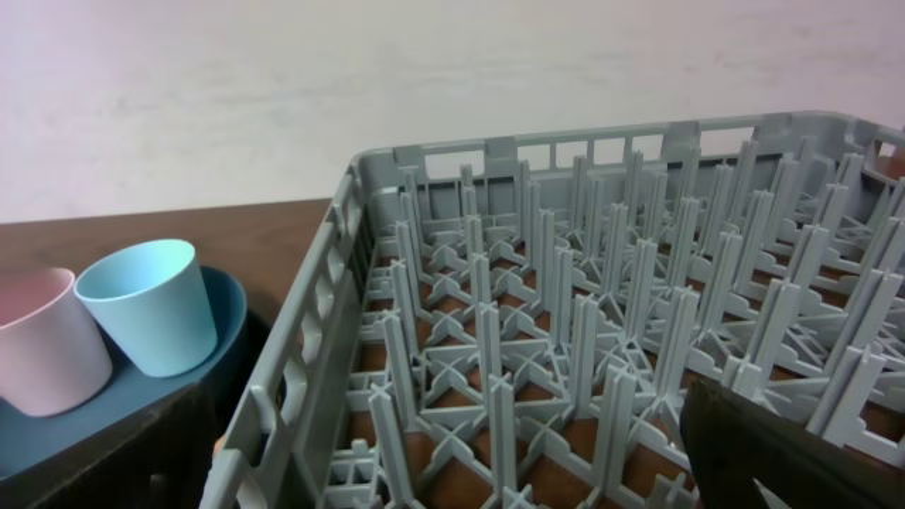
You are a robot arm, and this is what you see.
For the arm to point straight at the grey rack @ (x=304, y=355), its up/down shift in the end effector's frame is 4 inches down.
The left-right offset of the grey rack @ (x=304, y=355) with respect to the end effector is 3 inches to the left.
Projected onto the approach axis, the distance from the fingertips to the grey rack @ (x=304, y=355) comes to 6 inches.
